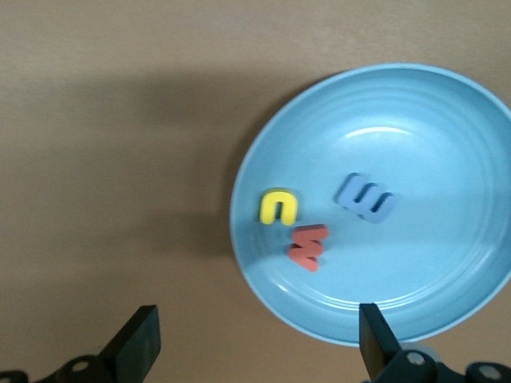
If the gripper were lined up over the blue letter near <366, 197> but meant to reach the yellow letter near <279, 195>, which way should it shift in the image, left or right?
Left
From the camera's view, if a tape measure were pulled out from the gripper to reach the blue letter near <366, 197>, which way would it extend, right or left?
Right
